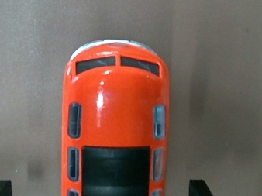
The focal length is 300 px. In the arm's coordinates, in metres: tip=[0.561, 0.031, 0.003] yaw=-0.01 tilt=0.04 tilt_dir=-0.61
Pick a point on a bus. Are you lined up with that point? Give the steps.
Bus: at (114, 131)
Where the gripper would land: (101, 185)
Offset right in the picture ~ 0.008 m
Offset up in the picture ~ 0.043 m
Picture right, in the arm's axes = (cos(yaw), sin(yaw)) = (cos(-0.01), sin(-0.01)) = (1.000, -0.010)
Picture up, in the arm's axes = (-sin(yaw), cos(yaw)) = (0.010, 1.000)
Move = offset right * picture right + offset up * picture up = 0.008 * (1.000, -0.010) + 0.043 * (0.010, 1.000) = (0.008, 0.043) m
Target = tip + move = (0.561, 0.031) + (0.008, 0.043) = (0.569, 0.074) m
Distance to move = sqrt(0.008**2 + 0.043**2) = 0.044 m
Lined up (within 0.02 m)? 0.044 >= 0.02, so no
